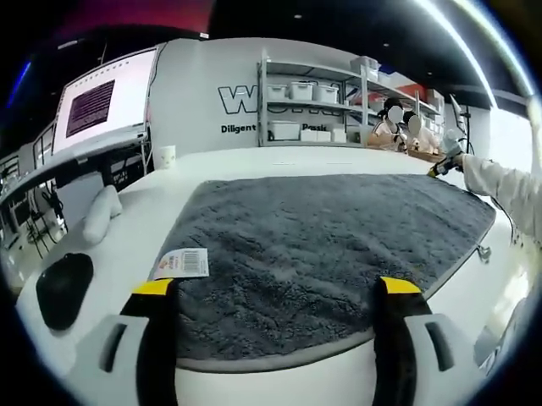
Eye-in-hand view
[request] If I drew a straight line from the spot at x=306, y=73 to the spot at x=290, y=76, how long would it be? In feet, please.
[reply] 0.9 ft.
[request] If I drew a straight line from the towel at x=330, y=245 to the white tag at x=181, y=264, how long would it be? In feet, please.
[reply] 0.4 ft.
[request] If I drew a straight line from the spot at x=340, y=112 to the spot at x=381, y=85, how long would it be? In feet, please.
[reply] 3.2 ft.
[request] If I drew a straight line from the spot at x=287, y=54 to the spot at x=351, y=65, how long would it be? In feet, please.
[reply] 3.8 ft.
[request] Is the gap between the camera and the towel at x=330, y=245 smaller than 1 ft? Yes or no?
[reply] Yes.
